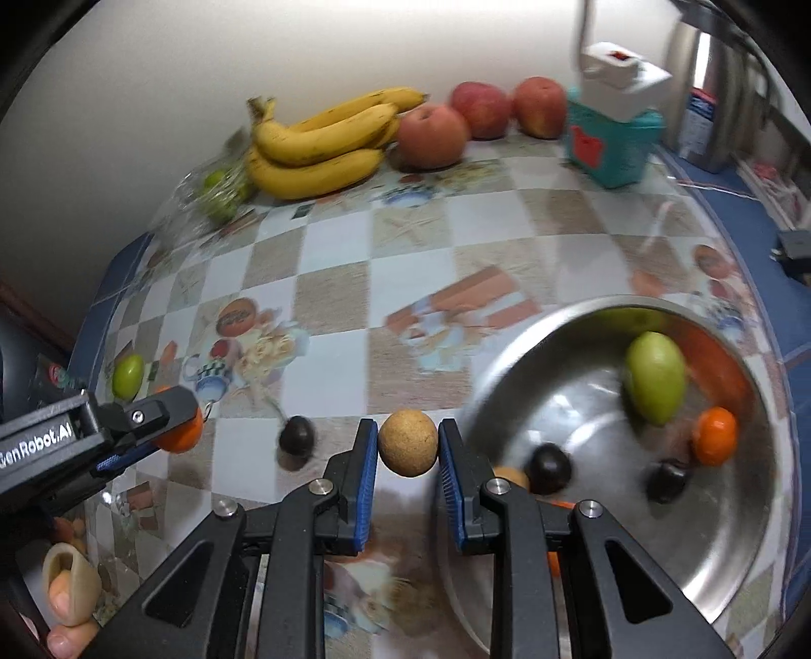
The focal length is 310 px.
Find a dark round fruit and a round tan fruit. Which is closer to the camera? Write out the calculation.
Dark round fruit: at (297, 435), depth ~ 17.8 cm
Round tan fruit: at (408, 442), depth ~ 11.3 cm
Depths: 11.3 < 17.8
Closer: round tan fruit
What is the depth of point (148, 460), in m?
0.220
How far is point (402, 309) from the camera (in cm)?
21.8
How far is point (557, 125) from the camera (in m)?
0.251
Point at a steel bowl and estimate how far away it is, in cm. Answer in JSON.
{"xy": [598, 390], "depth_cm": 16.3}
